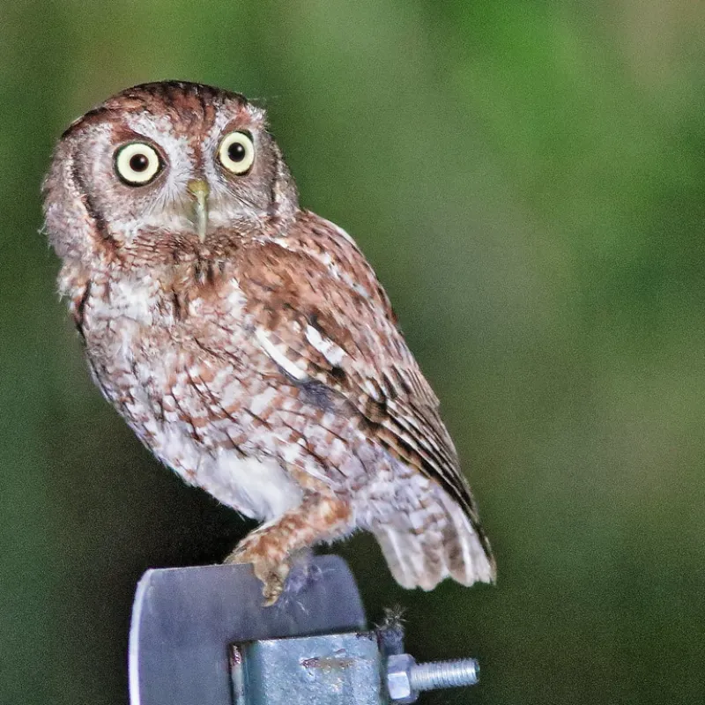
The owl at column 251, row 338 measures 101 mm across.
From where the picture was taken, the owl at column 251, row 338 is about 464 mm away.
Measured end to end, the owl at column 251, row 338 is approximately 205 mm.
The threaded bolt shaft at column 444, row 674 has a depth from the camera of 427 mm.
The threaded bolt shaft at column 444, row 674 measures 9 mm across.
